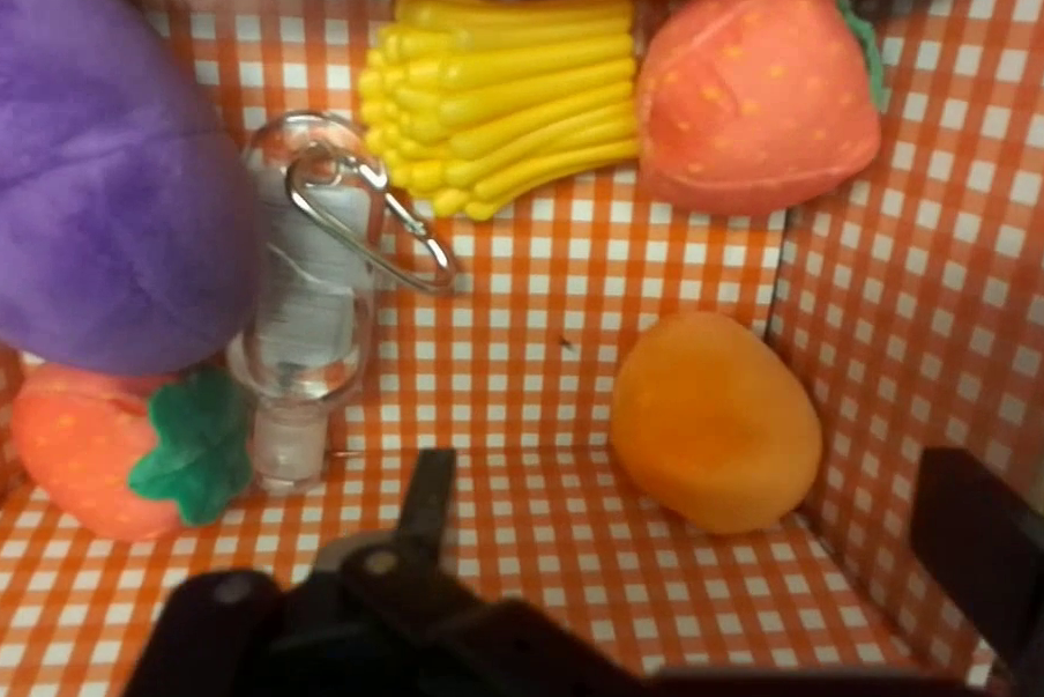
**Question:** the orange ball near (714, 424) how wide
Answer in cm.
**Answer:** About 5.9cm

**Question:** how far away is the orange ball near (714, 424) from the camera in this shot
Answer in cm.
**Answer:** About 21.6cm

